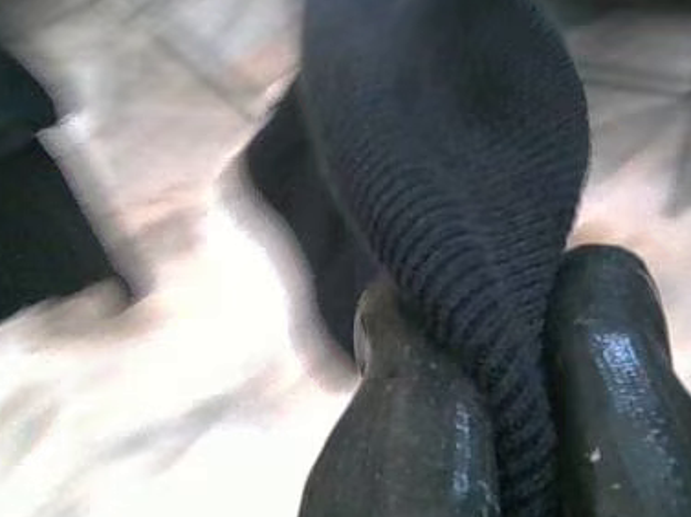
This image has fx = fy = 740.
| the spot at (x=77, y=391) depth estimate | 109.8 cm. |
| distance camera to the spot at (x=583, y=316) | 6.9 cm. |
| distance from camera to the spot at (x=11, y=400) | 111.4 cm. |
| the spot at (x=583, y=316) to the spot at (x=11, y=400) dist | 117.3 cm. |
| the spot at (x=591, y=310) depth value | 6.9 cm. |
| camera-to-spot at (x=607, y=286) distance | 7.2 cm. |
